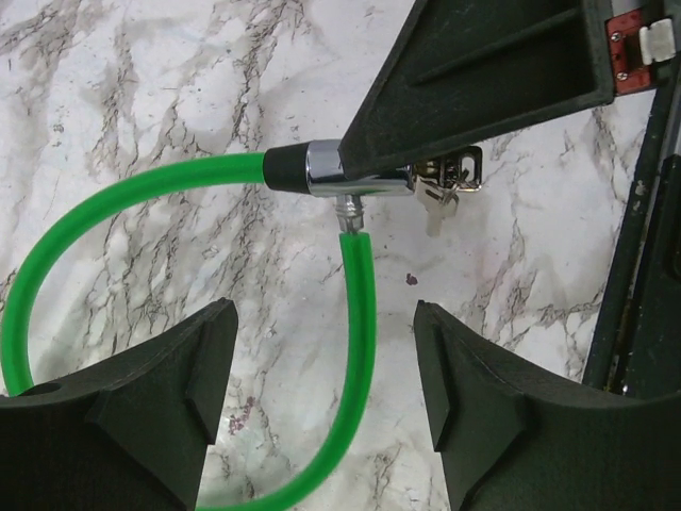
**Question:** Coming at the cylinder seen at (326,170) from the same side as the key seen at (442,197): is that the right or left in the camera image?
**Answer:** Right

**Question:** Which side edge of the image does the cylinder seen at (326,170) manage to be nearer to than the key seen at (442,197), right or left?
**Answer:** Left

